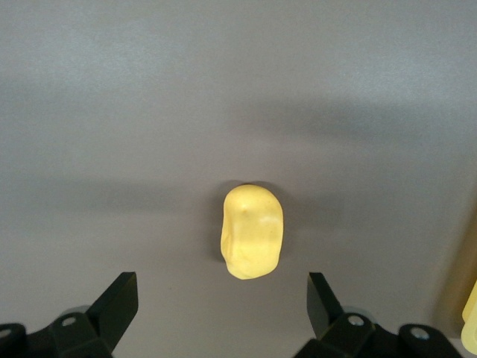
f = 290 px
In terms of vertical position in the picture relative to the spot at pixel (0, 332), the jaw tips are further up.
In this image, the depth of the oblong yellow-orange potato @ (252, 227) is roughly 25.1cm.
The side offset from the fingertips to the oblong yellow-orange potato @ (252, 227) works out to 2.0cm to the right.
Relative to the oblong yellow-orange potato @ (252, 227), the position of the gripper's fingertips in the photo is lower.
